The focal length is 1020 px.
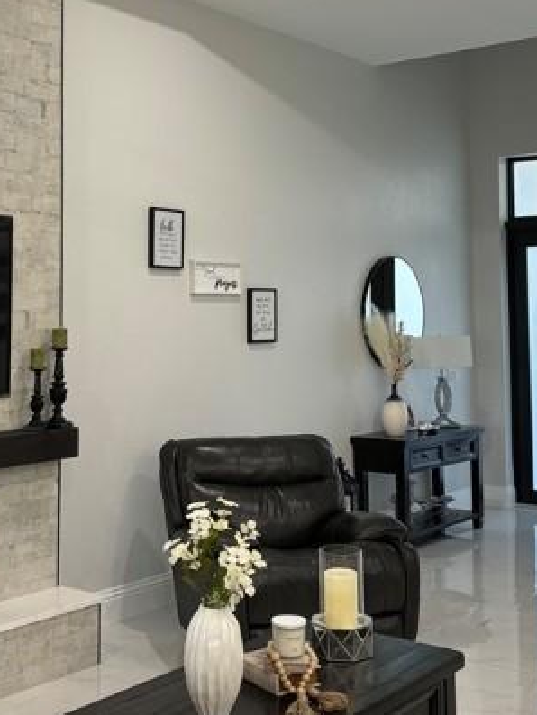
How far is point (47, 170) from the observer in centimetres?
465

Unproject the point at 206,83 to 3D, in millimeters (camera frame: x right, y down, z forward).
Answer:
(-353, -1564, 5706)

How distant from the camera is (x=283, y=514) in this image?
16.2 feet

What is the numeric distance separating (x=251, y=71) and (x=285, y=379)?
6.22ft

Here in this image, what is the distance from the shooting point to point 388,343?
715 cm

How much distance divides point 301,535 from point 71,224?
6.08 ft

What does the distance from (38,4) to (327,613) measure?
3.05 m

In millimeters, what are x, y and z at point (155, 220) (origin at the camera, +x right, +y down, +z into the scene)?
(-595, -724, 5341)

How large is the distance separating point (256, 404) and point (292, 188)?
139cm

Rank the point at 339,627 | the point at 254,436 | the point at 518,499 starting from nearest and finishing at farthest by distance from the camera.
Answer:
the point at 339,627, the point at 254,436, the point at 518,499

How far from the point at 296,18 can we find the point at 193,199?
4.38 feet

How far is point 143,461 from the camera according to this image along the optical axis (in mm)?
5355

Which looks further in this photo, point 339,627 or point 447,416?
point 447,416

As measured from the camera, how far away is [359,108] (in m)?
7.06

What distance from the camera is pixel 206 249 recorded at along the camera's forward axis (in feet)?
18.8

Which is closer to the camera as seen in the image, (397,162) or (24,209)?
(24,209)

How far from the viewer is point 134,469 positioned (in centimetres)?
530

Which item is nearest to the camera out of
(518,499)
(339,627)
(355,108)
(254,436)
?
(339,627)

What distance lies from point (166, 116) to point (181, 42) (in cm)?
46

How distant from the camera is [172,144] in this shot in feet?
17.9

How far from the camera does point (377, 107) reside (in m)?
7.26

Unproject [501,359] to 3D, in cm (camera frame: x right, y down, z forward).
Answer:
(184, 0, 827)
